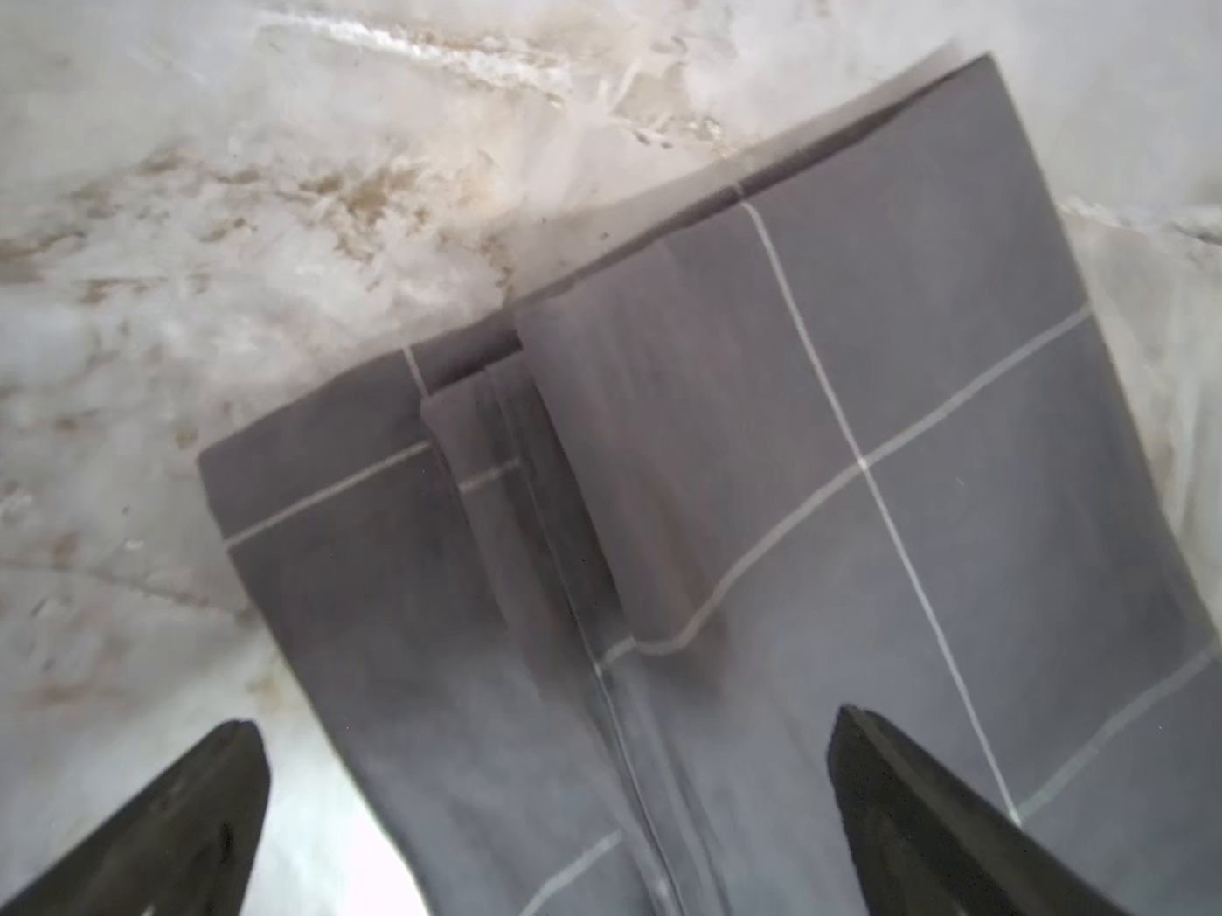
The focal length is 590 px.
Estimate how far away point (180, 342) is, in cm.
11.5
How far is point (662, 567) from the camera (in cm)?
12.6
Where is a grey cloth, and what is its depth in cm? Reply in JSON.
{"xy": [760, 484], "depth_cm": 13.3}
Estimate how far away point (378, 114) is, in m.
0.12
